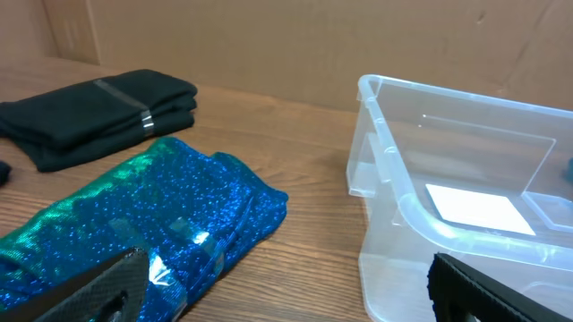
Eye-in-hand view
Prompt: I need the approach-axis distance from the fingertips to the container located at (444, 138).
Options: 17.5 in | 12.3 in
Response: 12.3 in

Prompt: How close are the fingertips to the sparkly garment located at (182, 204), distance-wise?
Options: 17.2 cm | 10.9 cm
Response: 17.2 cm

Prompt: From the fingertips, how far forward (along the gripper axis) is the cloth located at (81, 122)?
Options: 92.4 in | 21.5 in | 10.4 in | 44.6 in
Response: 10.4 in

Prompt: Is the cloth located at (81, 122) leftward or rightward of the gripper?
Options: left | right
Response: left

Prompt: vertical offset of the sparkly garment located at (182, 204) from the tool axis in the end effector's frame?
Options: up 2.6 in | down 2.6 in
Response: down 2.6 in

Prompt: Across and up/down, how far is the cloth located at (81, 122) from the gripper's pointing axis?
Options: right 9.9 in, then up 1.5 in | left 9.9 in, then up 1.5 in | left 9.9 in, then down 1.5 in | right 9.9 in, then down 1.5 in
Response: left 9.9 in, then down 1.5 in

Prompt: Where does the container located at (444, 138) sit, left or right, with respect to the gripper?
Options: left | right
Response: right

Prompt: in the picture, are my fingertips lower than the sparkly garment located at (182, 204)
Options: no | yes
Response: yes

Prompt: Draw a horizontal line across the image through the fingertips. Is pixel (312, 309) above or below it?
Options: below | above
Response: below

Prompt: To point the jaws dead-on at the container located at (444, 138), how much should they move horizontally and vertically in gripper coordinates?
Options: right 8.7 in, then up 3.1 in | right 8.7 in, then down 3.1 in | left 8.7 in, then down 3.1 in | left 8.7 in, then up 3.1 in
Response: right 8.7 in, then down 3.1 in

